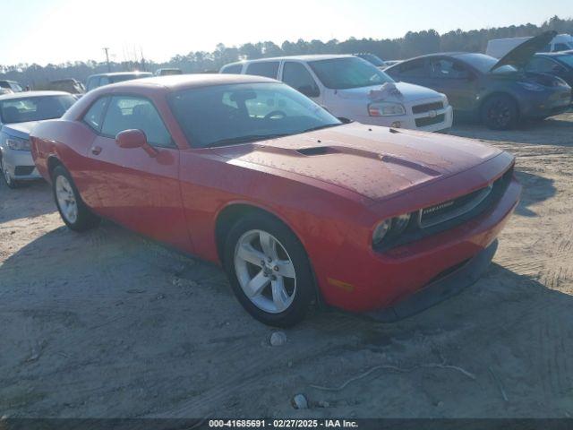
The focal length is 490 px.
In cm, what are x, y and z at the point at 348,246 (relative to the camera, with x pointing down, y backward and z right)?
(16, -254, 32)

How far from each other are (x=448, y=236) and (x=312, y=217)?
31.1 inches

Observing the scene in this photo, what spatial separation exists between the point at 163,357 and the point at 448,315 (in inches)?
72.6

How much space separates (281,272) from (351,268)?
0.60m

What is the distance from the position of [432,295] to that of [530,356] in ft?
2.10

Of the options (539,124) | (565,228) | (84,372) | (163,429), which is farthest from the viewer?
(539,124)

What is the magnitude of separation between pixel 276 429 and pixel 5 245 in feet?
13.6

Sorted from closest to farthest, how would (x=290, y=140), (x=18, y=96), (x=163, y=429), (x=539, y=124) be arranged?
(x=163, y=429) → (x=290, y=140) → (x=18, y=96) → (x=539, y=124)

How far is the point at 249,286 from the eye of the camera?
10.6ft

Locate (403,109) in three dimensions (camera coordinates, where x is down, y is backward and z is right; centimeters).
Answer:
(-154, -717, 171)

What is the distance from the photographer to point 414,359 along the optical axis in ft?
9.12

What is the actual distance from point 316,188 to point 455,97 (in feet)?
29.4

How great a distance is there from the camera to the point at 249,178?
3000mm

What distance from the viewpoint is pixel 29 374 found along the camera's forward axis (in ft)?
9.57

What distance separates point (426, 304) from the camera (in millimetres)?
2752

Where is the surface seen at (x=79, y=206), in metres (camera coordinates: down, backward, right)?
(-0.09, -5.07, -2.15)

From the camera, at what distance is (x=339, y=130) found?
3.99 m

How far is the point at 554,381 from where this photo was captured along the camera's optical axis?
8.39ft

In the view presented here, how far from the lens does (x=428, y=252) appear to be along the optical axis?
8.54 feet

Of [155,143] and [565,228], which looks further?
[565,228]

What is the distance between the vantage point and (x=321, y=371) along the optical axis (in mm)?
2742

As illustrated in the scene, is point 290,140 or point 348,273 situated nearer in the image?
point 348,273

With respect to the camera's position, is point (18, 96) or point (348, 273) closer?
point (348, 273)
